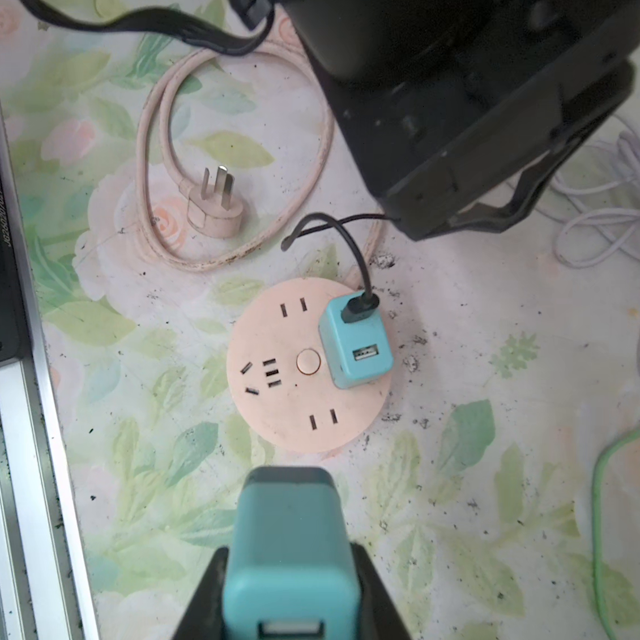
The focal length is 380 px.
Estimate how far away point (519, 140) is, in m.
0.098
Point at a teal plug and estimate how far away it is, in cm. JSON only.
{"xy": [355, 342], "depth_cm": 18.4}
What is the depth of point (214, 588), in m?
0.077
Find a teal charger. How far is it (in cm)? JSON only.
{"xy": [291, 593], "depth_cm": 7.0}
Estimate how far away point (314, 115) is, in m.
0.282
